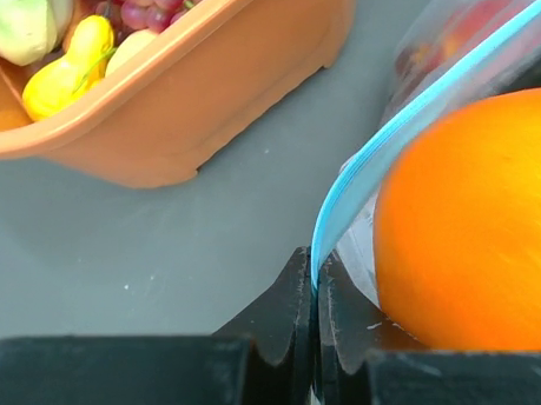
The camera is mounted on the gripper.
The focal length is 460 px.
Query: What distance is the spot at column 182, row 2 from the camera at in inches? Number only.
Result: 10.7
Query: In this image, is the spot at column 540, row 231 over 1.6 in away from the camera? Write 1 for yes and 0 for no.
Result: 1
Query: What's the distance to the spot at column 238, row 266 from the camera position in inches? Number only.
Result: 13.6
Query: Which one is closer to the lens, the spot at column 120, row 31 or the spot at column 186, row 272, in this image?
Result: spot at column 120, row 31
